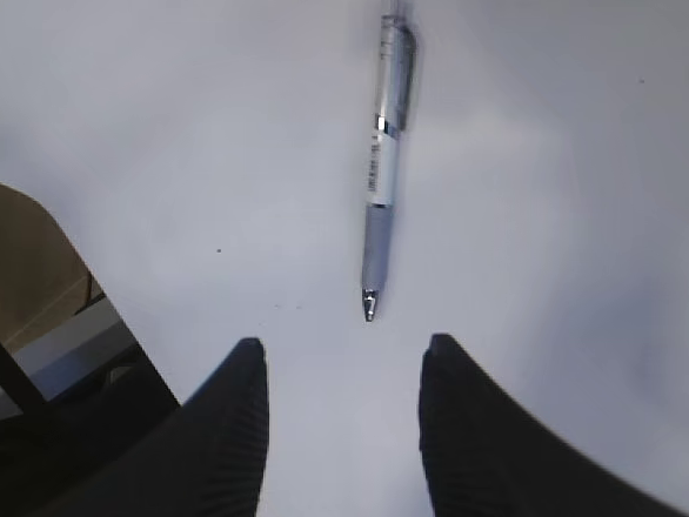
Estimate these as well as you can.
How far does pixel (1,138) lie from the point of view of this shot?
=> 0.330 m.
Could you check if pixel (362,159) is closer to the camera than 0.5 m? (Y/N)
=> Y.
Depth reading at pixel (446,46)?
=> 0.258 m.
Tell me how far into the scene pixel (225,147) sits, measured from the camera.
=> 0.292 m.
